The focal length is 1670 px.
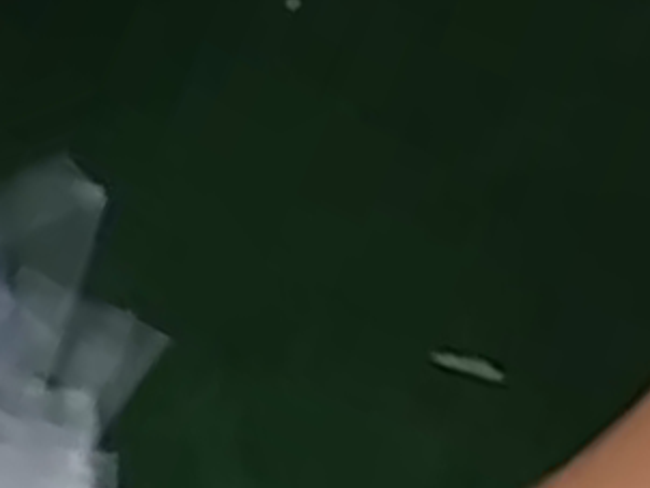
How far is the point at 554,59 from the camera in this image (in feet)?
1.493

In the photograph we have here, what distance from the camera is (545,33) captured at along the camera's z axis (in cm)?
44.9

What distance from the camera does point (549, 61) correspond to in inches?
17.92

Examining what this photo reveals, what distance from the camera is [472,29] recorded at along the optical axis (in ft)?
1.483

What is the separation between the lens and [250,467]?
357 mm
